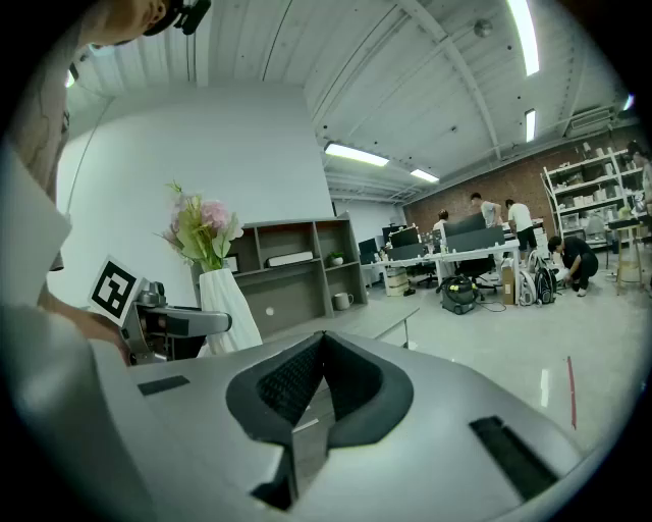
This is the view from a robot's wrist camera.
Q1. Between the surface at (356,280) and the vase, what's closest to the camera? Return JSON.
A1. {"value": "vase"}

